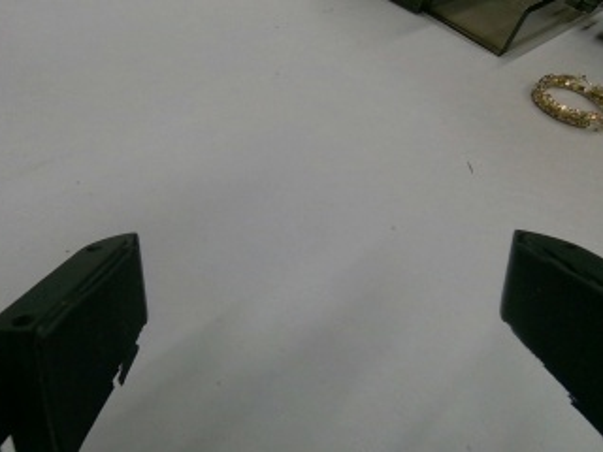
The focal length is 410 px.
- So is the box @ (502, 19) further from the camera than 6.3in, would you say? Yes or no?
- Yes.
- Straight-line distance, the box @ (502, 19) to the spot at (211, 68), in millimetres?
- Around 183mm, point to point.
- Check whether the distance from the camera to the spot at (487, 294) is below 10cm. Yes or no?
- No.
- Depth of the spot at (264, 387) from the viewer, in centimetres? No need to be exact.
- 12cm, roughly.
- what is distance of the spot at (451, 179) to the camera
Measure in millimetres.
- Approximately 186mm.
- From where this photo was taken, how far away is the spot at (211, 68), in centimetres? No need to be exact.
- It's 22cm away.
